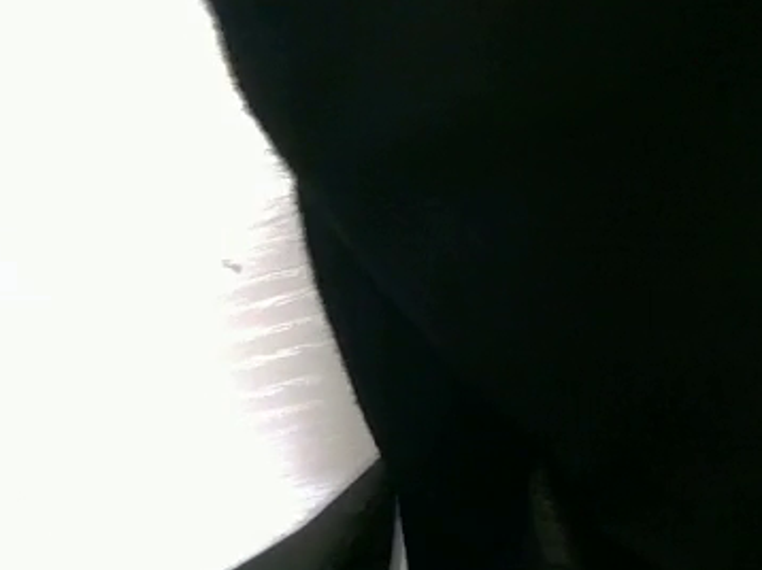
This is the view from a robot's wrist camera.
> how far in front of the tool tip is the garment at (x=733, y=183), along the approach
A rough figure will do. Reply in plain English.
Depth-wise, along the approach, the garment at (x=733, y=183) lies in front of the fingers by 2 cm.
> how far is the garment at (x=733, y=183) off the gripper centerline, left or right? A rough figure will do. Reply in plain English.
I need to move sideways to line up with the garment at (x=733, y=183), and the move is 4 cm to the right.
